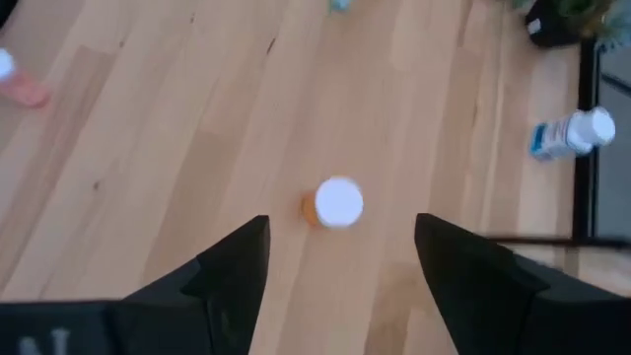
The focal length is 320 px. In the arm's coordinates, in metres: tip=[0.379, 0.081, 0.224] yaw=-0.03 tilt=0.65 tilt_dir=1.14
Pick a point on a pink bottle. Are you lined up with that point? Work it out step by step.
Pink bottle: at (23, 89)
Where the gripper would land, going straight down: (264, 243)
Error right in the picture ≈ -0.209 m
Error up in the picture ≈ 0.122 m
Picture right, in the arm's axes = (cos(yaw), sin(yaw)) = (cos(-0.03), sin(-0.03)) = (1.000, -0.030)
Picture up, in the arm's axes = (-sin(yaw), cos(yaw)) = (0.030, 1.000)
Move = error right * picture right + error up * picture up = -0.209 * (1.000, -0.030) + 0.122 * (0.030, 1.000) = (-0.205, 0.128) m
Goal = tip + move = (0.379, 0.081) + (-0.205, 0.128) = (0.174, 0.209) m
Distance to move = sqrt((-0.205)^2 + 0.128^2) = 0.242 m
Lined up (within 0.02 m)? 0.242 >= 0.02, so no
